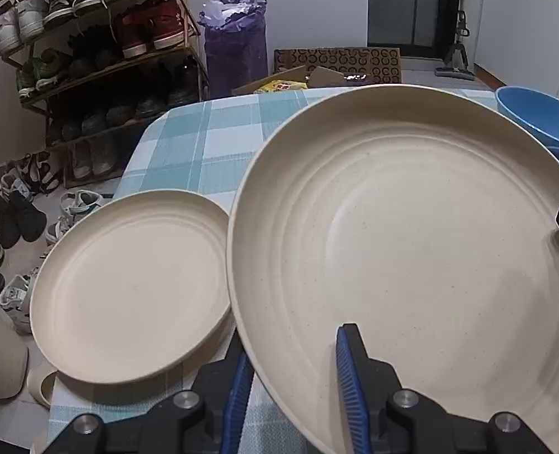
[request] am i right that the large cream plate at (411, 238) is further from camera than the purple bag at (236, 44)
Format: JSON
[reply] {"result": false}
